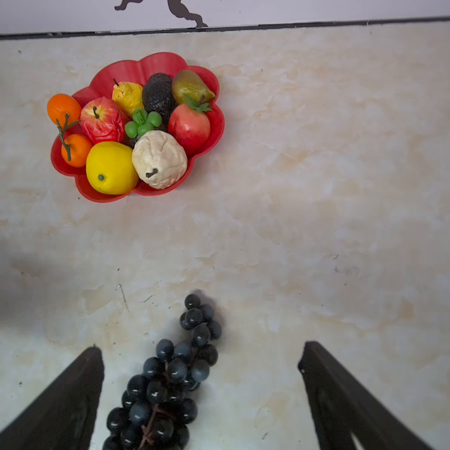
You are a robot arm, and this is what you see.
Query: Suppose a check flags an error unless the apple at (x=103, y=120) sits right of the gripper from the camera's view. Would the check pass?
Result: no
Query: If grasping right here misses the apple at (x=103, y=120), was the gripper too far to the right or left in the camera view?
Result: right
